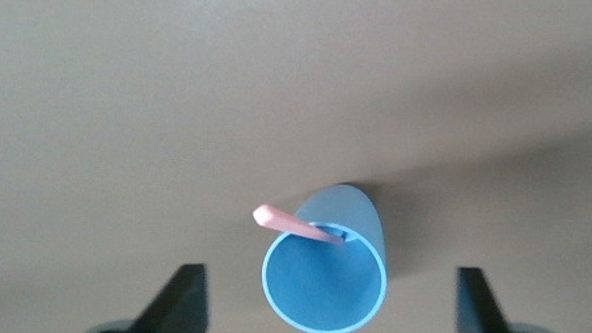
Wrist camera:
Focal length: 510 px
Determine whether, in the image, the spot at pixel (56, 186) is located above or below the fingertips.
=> The spot at pixel (56, 186) appears above the fingertips in the image.
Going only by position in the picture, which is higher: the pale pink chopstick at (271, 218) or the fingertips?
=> The pale pink chopstick at (271, 218) is higher in the picture.
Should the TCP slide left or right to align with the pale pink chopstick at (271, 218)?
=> My answer: left.
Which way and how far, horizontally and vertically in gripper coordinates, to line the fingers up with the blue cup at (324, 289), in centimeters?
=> Go 2.1 cm left and 9.9 cm down.
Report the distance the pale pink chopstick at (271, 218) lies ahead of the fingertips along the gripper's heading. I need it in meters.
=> Around 0.102 m to go.
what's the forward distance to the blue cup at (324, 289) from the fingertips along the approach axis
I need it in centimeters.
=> Roughly 19.4 cm ahead of the tips.
